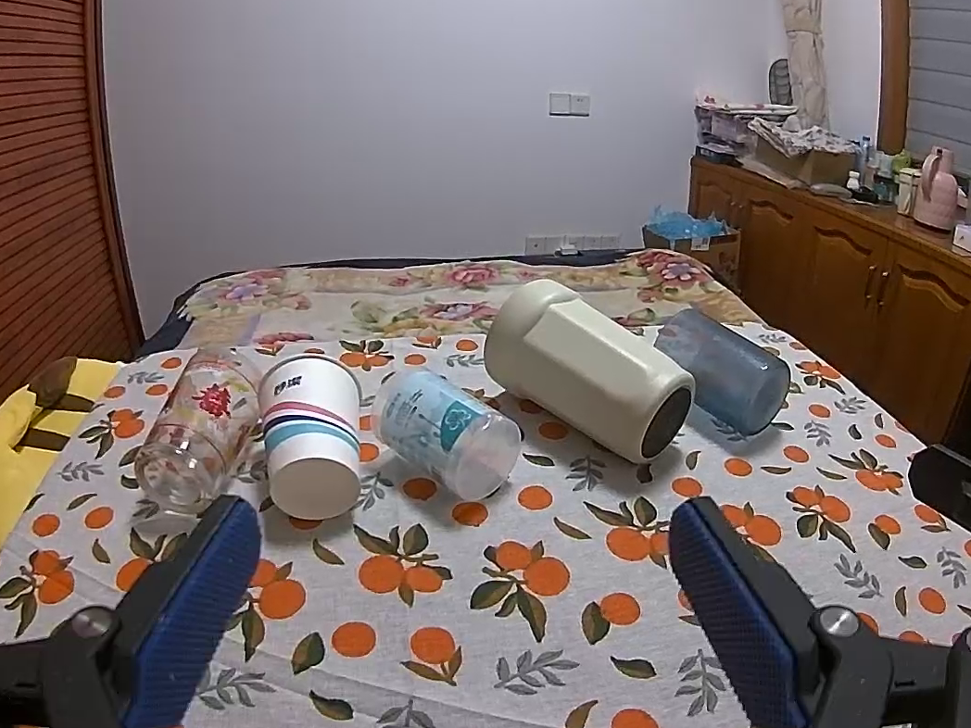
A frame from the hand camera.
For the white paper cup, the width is 5.3 centimetres.
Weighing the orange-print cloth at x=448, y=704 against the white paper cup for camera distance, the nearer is the orange-print cloth.
